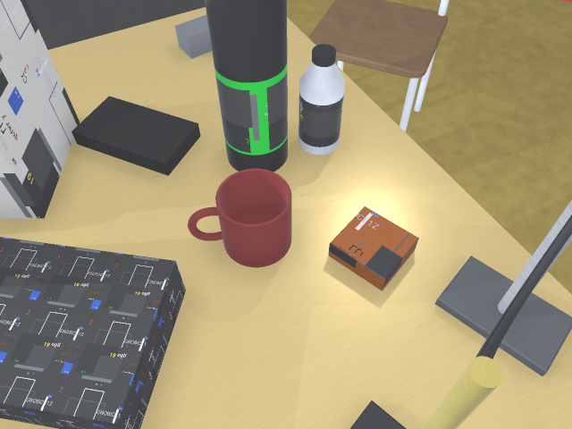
Say the depth of the mug at pixel 250,206. Answer in cm. 61.9 centimeters
What's the distance to the box at pixel 138,135 from the camera position (cm)? 68.9 centimeters
For this image, is the bottle at pixel 321,102 less than 100 centimeters away from the camera? Yes or no? yes
What distance is the surface at 232,158 from the camera at (cm)? 66.8 centimeters
